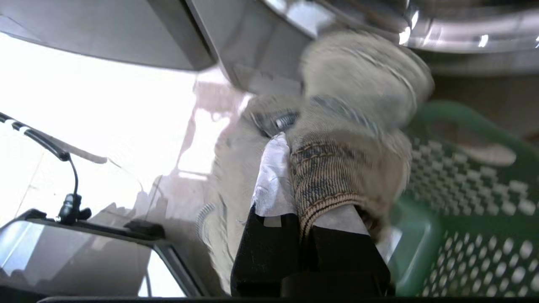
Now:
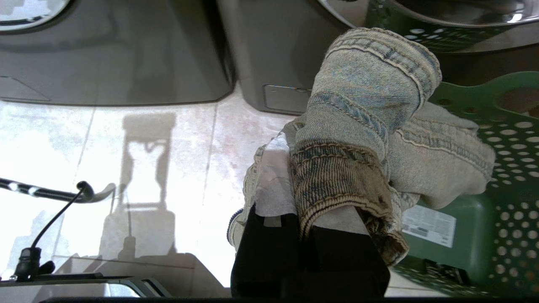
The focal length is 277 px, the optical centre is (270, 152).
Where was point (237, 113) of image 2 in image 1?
[215, 87]
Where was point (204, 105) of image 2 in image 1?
[185, 72]
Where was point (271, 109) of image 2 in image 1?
[245, 88]
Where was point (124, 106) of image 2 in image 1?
[112, 60]
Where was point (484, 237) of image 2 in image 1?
[423, 259]
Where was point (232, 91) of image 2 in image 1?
[216, 63]
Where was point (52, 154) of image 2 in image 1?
[46, 95]
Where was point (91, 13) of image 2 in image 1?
out of view
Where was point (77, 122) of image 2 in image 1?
[71, 69]
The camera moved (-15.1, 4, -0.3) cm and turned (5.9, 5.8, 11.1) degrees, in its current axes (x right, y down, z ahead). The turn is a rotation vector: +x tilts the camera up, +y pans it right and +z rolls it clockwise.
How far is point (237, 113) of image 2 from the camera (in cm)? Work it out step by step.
Same point in image 1: (215, 87)
Lens distortion: small
Corrected for the turn = (215, 87) rotated by (-5.9, -5.8, -11.1) degrees = (177, 130)
Shift in x = 177 - 237 = -60 px
Pixels from centre = 177 - 270 = -93 px
Depth = (focal length * move right - pixels from centre * move ahead) / shift = (277 * (-15.1) - (-93) * (-0.3)) / (-60) = (-4182.7 - 27.9) / (-60) = -4210.6 / (-60) = 70.2 cm
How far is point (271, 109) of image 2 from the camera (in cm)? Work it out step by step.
Same point in image 1: (245, 88)
Lens distortion: small
Corrected for the turn = (245, 88) rotated by (-5.9, -5.8, -11.1) degrees = (208, 125)
Shift in x = 208 - 271 = -63 px
Pixels from centre = 208 - 270 = -62 px
Depth = (focal length * move right - pixels from centre * move ahead) / shift = (277 * (-15.1) - (-62) * (-0.3)) / (-63) = (-4182.7 - 18.6) / (-63) = -4201.3 / (-63) = 66.7 cm
